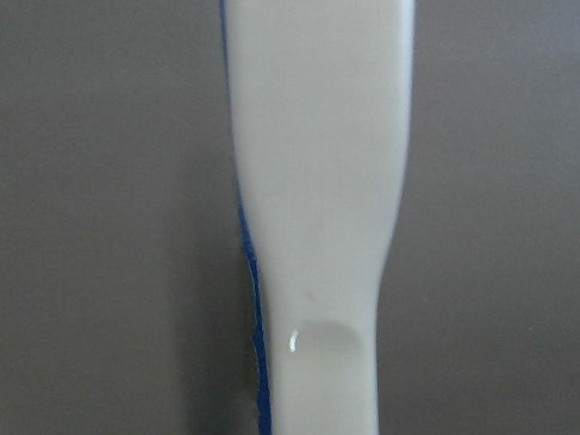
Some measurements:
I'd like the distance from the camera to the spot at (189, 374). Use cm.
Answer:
38.3 centimetres
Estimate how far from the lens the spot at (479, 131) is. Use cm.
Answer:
39.6 centimetres
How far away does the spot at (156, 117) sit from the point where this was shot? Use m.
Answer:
0.368 metres
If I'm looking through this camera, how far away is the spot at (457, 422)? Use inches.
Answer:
16.1 inches
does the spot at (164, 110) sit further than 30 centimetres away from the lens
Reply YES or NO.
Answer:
YES
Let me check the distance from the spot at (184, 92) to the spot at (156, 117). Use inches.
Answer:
1.0 inches
